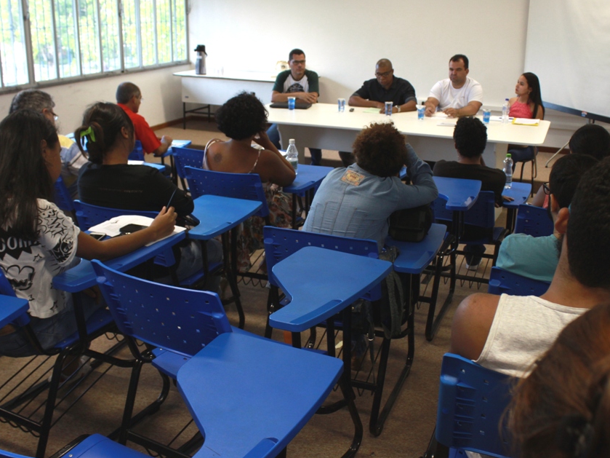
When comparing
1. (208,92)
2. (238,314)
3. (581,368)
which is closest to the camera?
(581,368)

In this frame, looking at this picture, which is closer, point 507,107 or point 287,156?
point 287,156

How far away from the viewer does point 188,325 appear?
1.56 metres

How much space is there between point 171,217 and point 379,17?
6310 millimetres

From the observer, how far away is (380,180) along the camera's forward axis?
2.36 meters

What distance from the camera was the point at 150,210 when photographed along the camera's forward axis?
2546mm

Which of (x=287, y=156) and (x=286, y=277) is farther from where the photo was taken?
(x=287, y=156)

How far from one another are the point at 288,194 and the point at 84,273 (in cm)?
162

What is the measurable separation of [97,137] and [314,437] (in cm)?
146

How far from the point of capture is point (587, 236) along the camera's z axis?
120 cm

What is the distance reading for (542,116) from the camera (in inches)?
218

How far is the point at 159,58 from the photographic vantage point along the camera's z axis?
27.7 ft

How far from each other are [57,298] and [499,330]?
1.48 m

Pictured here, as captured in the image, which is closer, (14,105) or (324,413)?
(324,413)

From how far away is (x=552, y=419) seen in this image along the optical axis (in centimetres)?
58

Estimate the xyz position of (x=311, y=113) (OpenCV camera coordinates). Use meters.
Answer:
(0.06, -1.07, 5.53)

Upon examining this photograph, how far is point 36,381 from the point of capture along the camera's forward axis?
2455mm

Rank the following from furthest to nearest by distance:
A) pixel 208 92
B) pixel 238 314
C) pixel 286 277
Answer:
pixel 208 92, pixel 238 314, pixel 286 277

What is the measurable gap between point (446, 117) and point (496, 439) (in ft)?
14.5

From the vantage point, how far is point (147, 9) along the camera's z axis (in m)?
8.05

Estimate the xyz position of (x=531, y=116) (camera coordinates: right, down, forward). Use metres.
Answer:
(2.10, -1.05, 5.48)

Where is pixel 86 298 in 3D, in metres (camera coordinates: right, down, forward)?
(-0.78, 0.25, 2.13)

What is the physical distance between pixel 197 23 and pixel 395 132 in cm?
728
